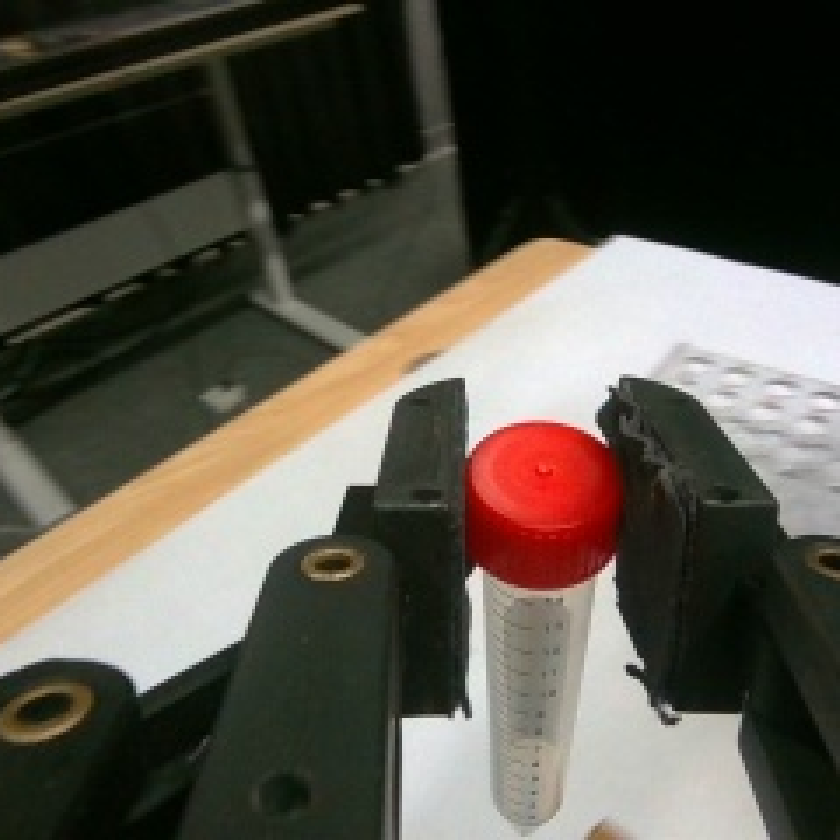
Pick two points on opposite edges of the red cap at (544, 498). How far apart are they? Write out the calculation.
Real span ≈ 2.1 cm
Edge pixels: (544, 425), (544, 589)
Span in pixels = 589 - 425 = 164 px
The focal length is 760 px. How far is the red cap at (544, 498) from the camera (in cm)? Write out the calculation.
Distance from the camera = focal length · real span / span in pixels = 760 · 2.1 / 164 = 9.7 cm
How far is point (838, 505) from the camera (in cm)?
34.8
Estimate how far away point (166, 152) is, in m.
1.978
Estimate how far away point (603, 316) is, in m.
0.628
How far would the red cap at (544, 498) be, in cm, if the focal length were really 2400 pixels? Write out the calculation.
Distance from the camera = focal length · real span / span in pixels = 2400 · 2.1 / 164 = 30.7 cm
